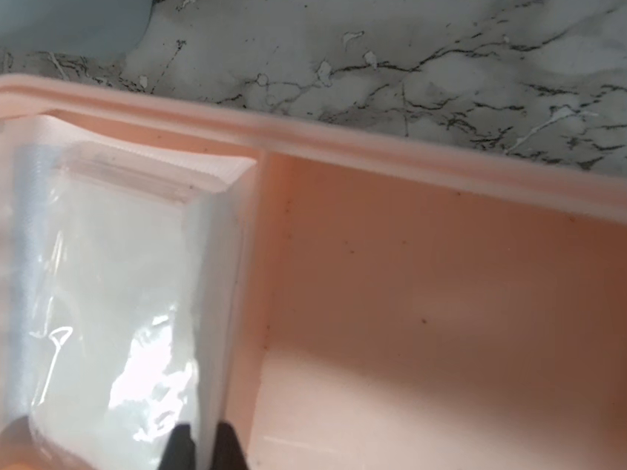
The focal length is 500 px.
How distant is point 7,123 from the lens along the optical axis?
104 millimetres

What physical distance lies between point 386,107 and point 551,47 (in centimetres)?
5.9

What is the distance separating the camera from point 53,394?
13.0 centimetres

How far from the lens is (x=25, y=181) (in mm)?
112

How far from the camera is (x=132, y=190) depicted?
0.11 m

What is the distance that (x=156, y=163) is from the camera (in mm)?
108

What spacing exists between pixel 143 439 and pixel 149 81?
0.510 ft

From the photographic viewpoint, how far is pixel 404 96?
0.21 meters

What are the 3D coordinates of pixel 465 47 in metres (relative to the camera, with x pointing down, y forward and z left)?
(-0.068, 0.201, -0.055)

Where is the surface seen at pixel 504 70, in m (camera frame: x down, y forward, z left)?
(-0.059, 0.201, -0.068)

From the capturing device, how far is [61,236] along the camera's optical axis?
117mm

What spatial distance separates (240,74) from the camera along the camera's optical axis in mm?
216

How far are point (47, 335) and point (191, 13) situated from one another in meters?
0.15

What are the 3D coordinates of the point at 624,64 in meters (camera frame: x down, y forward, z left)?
(-0.057, 0.195, -0.103)

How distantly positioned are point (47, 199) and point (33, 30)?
0.07 metres

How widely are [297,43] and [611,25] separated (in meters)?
0.11

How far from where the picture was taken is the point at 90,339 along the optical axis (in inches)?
4.87
